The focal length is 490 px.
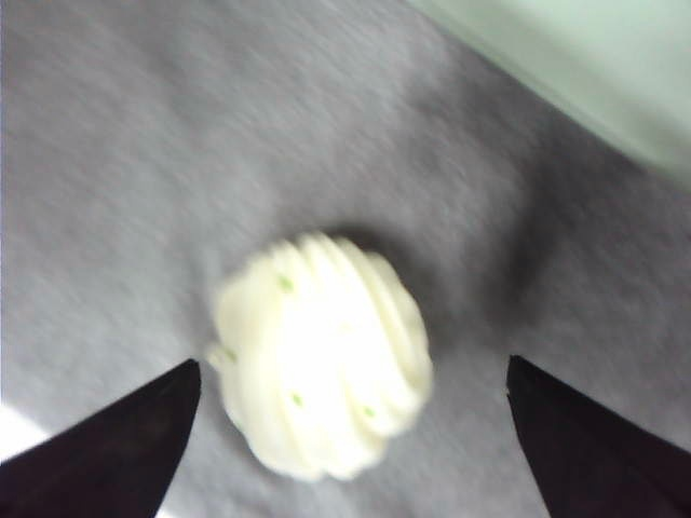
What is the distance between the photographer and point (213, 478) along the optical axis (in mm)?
140

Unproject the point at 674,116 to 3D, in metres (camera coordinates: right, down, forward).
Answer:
(0.082, -0.036, 0.124)

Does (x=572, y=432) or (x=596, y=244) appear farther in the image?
(x=596, y=244)

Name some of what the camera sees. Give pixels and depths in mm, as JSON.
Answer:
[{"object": "grey tabletop", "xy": [131, 162], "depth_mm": 133}, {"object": "ridged bun", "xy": [322, 368], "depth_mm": 111}]

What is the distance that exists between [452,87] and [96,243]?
105mm

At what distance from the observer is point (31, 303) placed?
0.450 feet

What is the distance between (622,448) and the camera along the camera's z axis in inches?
3.13

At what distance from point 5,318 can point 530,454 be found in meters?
0.14

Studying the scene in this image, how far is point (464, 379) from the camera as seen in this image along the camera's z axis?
136mm

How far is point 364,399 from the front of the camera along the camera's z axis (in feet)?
0.37

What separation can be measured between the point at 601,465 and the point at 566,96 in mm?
91

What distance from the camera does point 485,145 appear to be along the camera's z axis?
0.426 feet

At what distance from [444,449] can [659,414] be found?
0.06 meters

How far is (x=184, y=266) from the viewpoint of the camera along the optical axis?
135mm

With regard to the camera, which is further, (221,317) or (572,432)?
(221,317)

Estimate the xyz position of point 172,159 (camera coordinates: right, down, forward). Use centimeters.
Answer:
(-4.9, -2.7, 13.2)

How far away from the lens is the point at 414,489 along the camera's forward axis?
139 millimetres
